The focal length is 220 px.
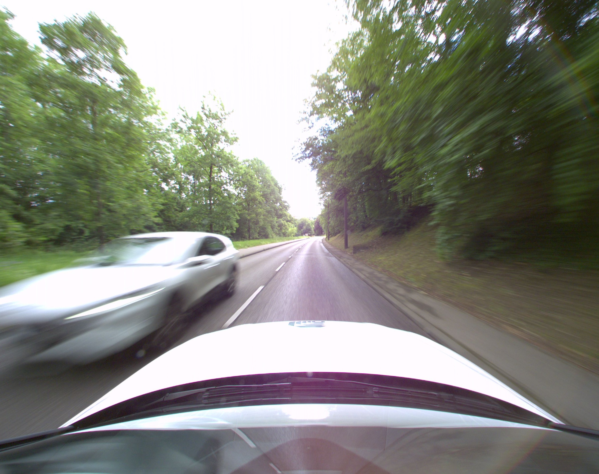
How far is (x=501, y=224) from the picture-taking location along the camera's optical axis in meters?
6.09

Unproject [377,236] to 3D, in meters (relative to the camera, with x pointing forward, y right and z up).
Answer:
(17.10, 5.62, -0.09)

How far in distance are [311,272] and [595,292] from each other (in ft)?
24.5

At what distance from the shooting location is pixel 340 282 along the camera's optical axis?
7430 millimetres

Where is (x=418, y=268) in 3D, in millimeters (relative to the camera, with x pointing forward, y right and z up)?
(7492, 3829, -1067)

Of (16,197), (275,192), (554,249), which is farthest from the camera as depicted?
(275,192)

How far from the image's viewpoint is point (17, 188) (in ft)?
49.7

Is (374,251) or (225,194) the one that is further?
(225,194)

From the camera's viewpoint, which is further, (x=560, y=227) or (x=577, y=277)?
(x=560, y=227)

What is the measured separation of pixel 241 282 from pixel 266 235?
6427 cm

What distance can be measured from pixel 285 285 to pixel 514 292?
5.30 m

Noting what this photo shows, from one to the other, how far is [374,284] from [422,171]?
131 inches

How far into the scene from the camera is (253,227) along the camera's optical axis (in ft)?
149

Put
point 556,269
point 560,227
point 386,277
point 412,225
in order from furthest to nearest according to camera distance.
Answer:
point 412,225 > point 386,277 > point 560,227 > point 556,269

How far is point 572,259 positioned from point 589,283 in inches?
28.2

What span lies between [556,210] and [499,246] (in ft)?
6.02

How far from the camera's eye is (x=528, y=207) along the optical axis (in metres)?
6.44

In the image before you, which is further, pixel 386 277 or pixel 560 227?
pixel 386 277

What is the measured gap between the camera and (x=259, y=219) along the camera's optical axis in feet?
146

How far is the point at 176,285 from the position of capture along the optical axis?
3538 mm

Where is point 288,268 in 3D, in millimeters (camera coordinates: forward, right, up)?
(10524, -723, -1526)

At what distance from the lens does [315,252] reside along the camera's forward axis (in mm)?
20341

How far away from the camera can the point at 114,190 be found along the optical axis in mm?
12028
